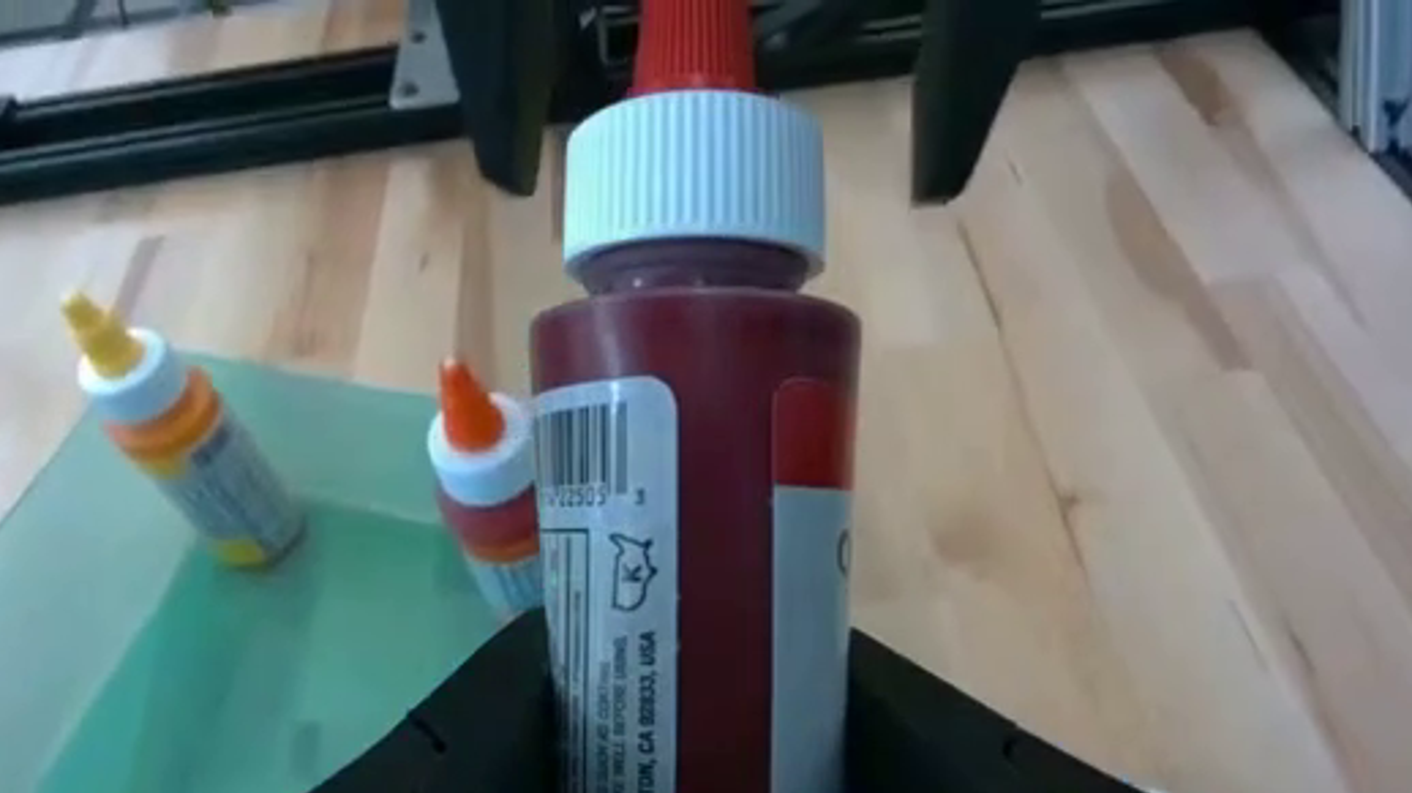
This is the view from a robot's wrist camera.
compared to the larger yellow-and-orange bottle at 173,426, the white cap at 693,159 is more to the right in this shot.
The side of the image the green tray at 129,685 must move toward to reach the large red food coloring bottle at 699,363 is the right.
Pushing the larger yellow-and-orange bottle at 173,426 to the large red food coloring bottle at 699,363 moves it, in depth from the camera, closer
